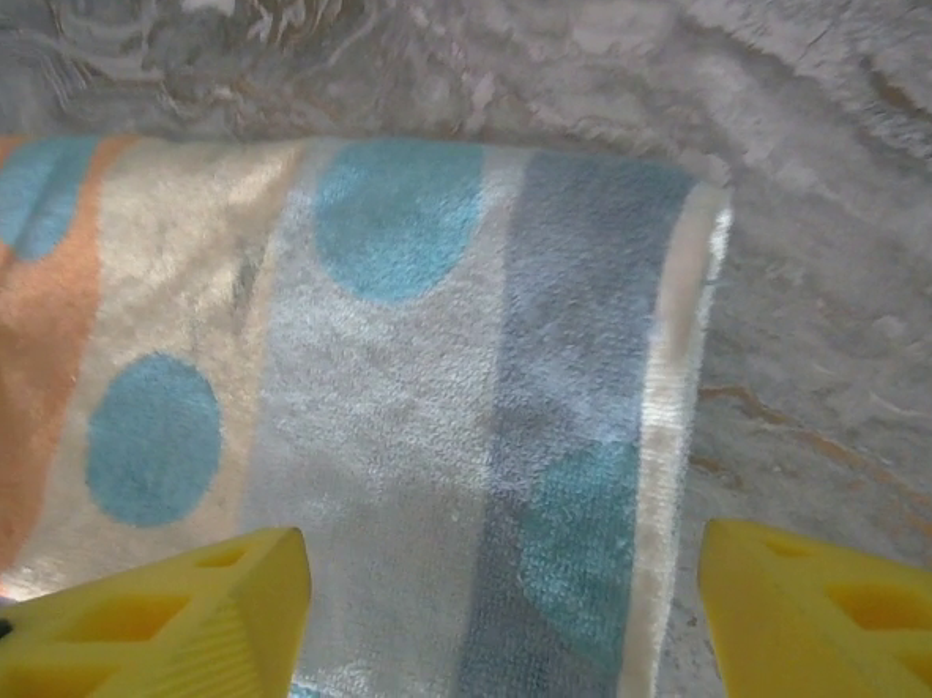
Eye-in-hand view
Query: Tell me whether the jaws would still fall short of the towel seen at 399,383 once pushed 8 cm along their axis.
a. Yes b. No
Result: b.
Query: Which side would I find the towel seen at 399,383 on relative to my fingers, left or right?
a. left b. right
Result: a.
